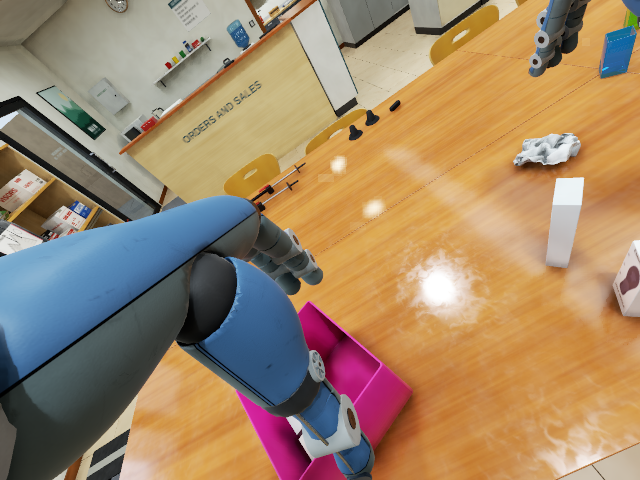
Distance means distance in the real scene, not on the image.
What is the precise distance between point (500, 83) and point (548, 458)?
4.234ft

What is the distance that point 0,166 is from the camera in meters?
2.555

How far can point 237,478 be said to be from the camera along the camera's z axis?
70.9 cm

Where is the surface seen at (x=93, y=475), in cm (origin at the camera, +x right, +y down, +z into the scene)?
(-146.2, 152.0, 174.6)

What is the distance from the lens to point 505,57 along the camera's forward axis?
123.4cm

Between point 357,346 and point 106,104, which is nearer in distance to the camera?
point 357,346

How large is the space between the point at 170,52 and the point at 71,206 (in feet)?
11.490

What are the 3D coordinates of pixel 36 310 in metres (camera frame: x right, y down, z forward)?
(-0.063, 0.016, 0.060)

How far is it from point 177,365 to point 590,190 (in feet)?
4.829

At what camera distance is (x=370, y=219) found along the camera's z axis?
3.408ft

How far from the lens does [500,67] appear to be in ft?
3.962

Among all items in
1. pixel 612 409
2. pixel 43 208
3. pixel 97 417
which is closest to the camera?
pixel 97 417

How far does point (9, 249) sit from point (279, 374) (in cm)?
251.0

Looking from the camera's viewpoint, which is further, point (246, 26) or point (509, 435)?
point (246, 26)

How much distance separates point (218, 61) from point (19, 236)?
4549mm

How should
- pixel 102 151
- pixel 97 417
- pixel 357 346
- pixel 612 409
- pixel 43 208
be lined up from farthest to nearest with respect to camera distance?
pixel 102 151, pixel 43 208, pixel 357 346, pixel 612 409, pixel 97 417

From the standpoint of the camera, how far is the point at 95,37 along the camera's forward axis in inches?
171.66

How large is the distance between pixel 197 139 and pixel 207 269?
366.3 centimetres

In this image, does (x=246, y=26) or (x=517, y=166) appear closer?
(x=517, y=166)

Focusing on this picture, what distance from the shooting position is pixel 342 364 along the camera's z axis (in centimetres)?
74.9

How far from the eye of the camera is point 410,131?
49.32 inches

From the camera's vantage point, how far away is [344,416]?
0.550 feet

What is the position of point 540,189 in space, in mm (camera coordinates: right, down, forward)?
(632, -145, 775)
